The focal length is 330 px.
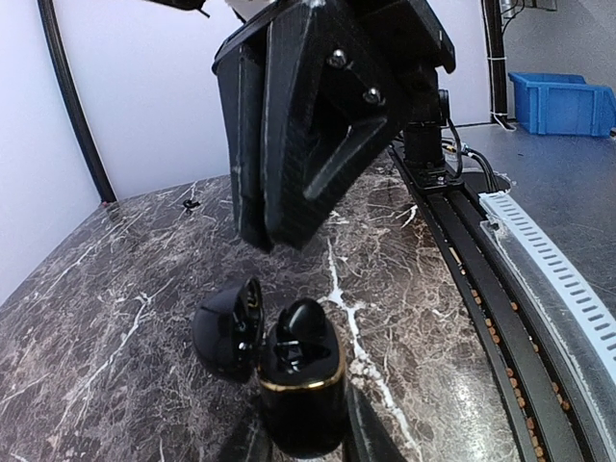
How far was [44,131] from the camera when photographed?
0.593m

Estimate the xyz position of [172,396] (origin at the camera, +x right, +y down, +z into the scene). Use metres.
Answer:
(-0.104, 0.133, 0.233)

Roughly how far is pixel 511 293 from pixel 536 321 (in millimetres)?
41

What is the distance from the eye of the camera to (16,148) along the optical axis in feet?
1.677

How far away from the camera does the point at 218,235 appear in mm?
456

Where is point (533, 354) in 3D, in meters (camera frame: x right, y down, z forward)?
(0.173, 0.090, 0.190)

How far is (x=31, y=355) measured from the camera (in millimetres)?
296

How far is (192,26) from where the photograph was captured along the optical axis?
59.4cm

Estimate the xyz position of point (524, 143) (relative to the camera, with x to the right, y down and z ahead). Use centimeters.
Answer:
(42.3, -16.7, 51.1)

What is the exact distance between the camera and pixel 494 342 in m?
0.213

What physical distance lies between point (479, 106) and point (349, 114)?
0.688 m

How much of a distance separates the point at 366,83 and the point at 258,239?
0.070m

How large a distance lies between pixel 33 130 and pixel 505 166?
95.0 cm

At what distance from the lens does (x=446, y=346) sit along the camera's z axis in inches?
8.79

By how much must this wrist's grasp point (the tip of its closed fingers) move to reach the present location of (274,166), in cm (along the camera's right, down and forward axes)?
(-1.0, -7.4, 0.6)

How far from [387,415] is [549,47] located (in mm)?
831

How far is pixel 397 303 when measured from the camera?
27.4cm

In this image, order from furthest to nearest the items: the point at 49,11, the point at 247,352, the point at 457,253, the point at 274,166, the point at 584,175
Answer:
the point at 49,11 → the point at 584,175 → the point at 457,253 → the point at 274,166 → the point at 247,352

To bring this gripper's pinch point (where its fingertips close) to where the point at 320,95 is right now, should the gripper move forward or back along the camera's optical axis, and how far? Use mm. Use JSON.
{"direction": "forward", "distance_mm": 30}

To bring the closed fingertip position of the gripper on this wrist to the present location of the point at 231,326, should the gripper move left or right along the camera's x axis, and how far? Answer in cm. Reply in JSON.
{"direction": "left", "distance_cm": 1.9}

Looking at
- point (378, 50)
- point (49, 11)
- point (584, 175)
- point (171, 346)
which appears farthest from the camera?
point (49, 11)

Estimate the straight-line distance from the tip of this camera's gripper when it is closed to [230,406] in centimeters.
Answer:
15.6

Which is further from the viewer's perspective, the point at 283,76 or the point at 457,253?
the point at 457,253

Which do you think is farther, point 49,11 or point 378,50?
point 49,11

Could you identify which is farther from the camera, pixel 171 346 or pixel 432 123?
pixel 432 123

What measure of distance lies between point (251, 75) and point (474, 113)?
0.715m

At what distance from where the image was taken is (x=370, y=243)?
36.3 cm
